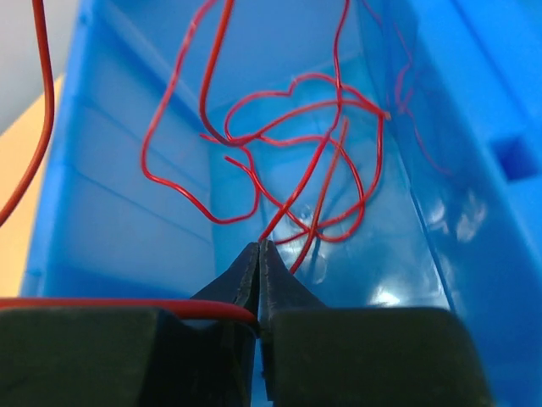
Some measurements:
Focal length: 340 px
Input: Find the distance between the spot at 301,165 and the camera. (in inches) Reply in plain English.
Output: It's about 8.3in away.
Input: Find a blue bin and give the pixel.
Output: 118,195
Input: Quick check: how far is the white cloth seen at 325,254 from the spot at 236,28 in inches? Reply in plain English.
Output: I don't see any white cloth in this image.
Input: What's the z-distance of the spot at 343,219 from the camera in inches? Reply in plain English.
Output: The spot at 343,219 sits about 7.4in away.
